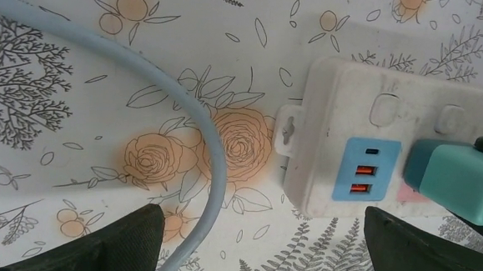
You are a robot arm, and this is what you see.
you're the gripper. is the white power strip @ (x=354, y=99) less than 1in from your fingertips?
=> No
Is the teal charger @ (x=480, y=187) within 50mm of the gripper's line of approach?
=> No
